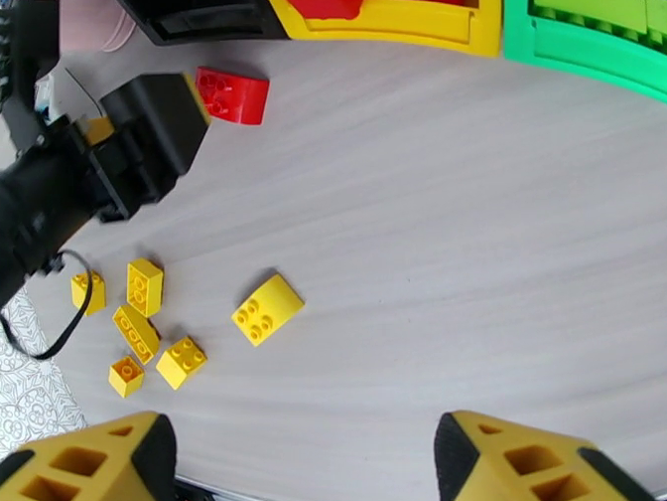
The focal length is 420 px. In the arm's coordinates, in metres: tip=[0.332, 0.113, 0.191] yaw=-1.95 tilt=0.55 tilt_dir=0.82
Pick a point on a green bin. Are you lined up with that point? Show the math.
Green bin: at (593, 63)
Where the gripper would land: (463, 237)
Error right in the image ~ 0.067 m
Error up in the image ~ 0.104 m
Image right, in the arm's axes = (cos(yaw), sin(yaw)) = (cos(-1.95), sin(-1.95)) = (-0.370, -0.929)
Image up, in the arm's axes = (-sin(yaw), cos(yaw)) = (0.929, -0.370)
Move = error right * image right + error up * image up = 0.067 * (-0.370, -0.929) + 0.104 * (0.929, -0.370) = (0.072, -0.101) m
Target = tip + move = (0.332, 0.113) + (0.072, -0.101) = (0.404, 0.012) m
Length of the move = sqrt(0.072**2 + (-0.101)**2) = 0.124 m
Lined up (within 0.02 m)? 0.124 >= 0.02, so no
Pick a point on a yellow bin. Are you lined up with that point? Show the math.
Yellow bin: at (383, 17)
Where the gripper would land: (463, 237)
Error right in the image ~ -0.036 m
Error up in the image ~ 0.120 m
Image right, in the arm's axes = (cos(yaw), sin(yaw)) = (cos(-1.95), sin(-1.95)) = (-0.370, -0.929)
Image up, in the arm's axes = (-sin(yaw), cos(yaw)) = (0.929, -0.370)
Move = error right * image right + error up * image up = -0.036 * (-0.370, -0.929) + 0.120 * (0.929, -0.370) = (0.125, -0.011) m
Target = tip + move = (0.332, 0.113) + (0.125, -0.011) = (0.457, 0.102) m
Length of the move = sqrt(0.125**2 + (-0.011)**2) = 0.125 m
Lined up (within 0.02 m)? 0.125 >= 0.02, so no
